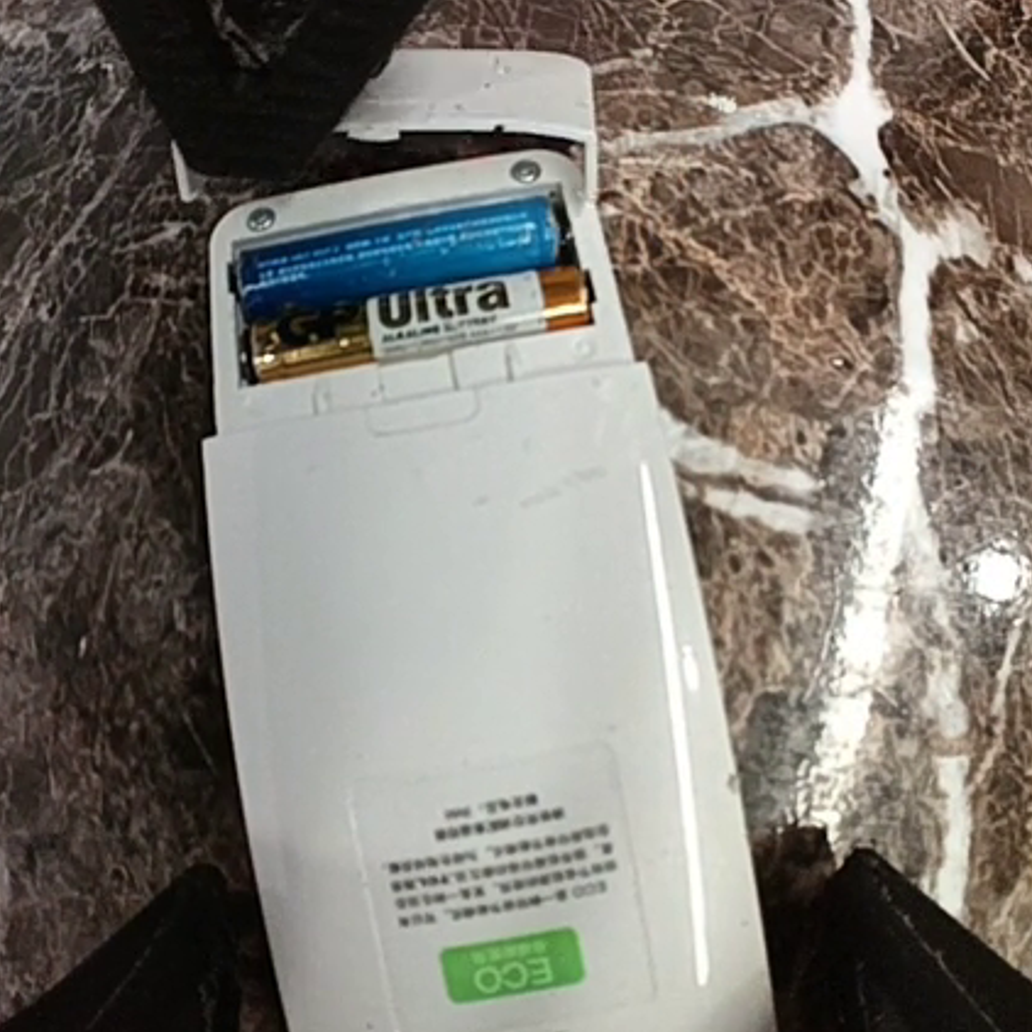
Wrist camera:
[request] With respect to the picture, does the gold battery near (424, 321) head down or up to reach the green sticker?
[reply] down
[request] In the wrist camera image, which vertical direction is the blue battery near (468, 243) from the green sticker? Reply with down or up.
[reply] up
